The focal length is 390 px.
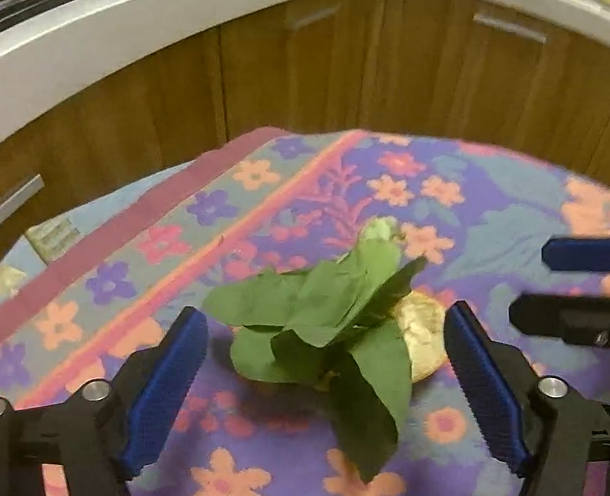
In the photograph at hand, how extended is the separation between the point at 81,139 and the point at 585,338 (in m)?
0.324

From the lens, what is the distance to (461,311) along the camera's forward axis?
0.105 m

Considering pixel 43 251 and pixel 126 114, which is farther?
pixel 126 114

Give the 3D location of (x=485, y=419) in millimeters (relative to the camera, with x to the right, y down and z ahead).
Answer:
(43, 43, 82)

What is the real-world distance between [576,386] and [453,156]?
0.182 m

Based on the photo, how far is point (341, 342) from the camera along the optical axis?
0.397ft

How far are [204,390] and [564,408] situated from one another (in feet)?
0.453

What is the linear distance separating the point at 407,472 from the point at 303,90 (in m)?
0.542

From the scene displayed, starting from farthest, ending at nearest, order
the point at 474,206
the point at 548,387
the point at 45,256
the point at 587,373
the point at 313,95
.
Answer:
the point at 313,95
the point at 474,206
the point at 45,256
the point at 587,373
the point at 548,387

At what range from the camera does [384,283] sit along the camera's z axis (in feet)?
0.391

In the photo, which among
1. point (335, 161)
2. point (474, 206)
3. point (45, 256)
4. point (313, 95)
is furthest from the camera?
point (313, 95)

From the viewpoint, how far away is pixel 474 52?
622 mm

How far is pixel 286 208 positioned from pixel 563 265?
0.158 m

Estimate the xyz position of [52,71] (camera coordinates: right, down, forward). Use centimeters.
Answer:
(-16.6, -10.8, 19.4)

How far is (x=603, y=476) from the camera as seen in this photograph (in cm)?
11.8

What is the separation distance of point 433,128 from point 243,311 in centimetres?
76.0

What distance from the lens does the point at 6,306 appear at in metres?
0.176

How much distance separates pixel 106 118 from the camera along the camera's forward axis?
0.878 feet

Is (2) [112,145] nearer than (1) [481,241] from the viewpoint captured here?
No

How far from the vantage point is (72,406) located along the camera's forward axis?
2.72 inches

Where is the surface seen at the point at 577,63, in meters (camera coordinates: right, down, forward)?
(0.498, -0.327, 0.524)

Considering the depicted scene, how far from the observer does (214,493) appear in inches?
5.07

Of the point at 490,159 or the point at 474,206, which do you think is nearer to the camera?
the point at 474,206
